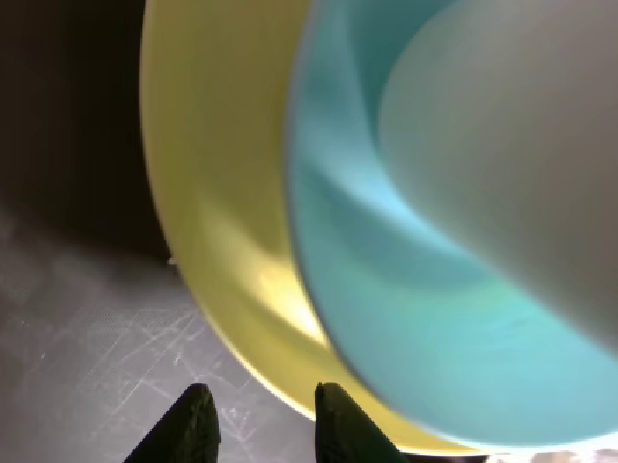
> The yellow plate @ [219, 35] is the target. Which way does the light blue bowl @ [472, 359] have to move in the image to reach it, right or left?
Left
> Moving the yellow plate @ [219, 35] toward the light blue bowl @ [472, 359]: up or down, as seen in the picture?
Down
